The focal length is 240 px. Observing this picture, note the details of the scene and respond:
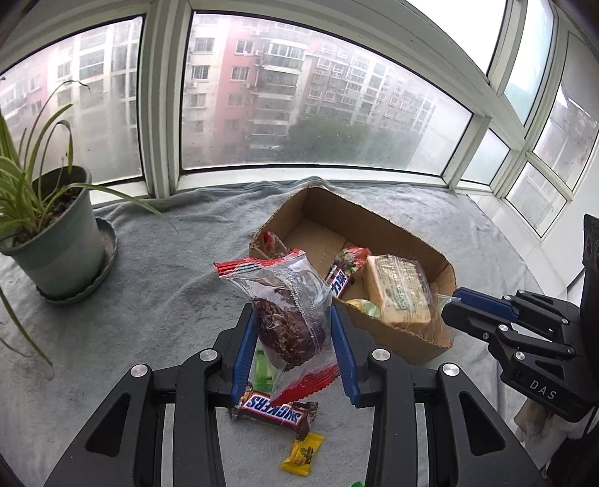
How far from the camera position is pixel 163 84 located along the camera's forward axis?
0.21m

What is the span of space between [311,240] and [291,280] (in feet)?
0.79

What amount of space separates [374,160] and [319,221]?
0.976ft

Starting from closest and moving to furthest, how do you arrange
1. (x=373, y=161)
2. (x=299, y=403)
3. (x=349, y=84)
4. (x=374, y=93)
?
(x=299, y=403)
(x=349, y=84)
(x=374, y=93)
(x=373, y=161)

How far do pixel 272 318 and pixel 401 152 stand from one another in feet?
2.04

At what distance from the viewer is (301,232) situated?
0.36 meters

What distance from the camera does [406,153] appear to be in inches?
23.03

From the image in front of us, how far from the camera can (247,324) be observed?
0.09 meters

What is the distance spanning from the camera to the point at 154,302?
22.5 centimetres

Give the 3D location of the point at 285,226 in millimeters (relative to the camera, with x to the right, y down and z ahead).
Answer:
(-19, -23, 324)

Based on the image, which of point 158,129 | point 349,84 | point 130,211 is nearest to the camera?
point 158,129

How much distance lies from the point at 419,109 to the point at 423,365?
57.1 centimetres

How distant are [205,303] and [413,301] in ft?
0.80

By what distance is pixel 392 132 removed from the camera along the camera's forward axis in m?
0.51

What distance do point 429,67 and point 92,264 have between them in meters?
0.66

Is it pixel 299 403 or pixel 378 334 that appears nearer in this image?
pixel 299 403

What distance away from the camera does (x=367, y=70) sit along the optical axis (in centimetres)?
36.2

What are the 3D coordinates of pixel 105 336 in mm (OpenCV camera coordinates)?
(-208, 98, 177)

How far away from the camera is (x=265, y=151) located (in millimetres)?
421

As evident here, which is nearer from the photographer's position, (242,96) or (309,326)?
(309,326)

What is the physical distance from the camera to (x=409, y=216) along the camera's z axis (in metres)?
0.49

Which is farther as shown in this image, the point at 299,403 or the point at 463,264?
the point at 463,264

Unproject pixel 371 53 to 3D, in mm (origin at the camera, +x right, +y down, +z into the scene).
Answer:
(140, -366, 332)
